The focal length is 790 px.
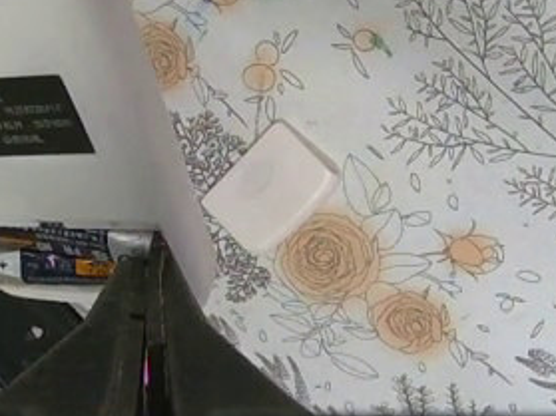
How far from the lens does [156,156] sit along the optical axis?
0.12m

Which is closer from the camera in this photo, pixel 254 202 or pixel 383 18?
pixel 383 18

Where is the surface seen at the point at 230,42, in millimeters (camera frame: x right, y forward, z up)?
(-19, 301, 64)

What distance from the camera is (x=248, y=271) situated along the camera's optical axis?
1.091ft

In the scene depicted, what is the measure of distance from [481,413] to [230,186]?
138 mm

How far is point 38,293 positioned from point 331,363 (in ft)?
0.66

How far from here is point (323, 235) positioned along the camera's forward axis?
321 mm

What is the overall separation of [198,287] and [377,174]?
0.17 metres

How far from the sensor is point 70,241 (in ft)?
0.48

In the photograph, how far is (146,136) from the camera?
12.1 cm

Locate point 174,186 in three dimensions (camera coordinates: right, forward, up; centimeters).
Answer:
(-1.8, 13.3, 0.4)

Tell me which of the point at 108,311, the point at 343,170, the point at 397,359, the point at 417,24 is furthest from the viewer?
the point at 397,359

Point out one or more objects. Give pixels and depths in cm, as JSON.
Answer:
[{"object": "battery", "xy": [40, 263], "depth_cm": 15.3}, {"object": "small white cover", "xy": [272, 186], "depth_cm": 31.3}]

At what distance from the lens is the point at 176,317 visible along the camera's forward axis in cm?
10.9

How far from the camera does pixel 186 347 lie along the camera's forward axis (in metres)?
0.10

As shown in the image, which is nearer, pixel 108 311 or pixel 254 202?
pixel 108 311

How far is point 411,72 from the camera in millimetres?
293
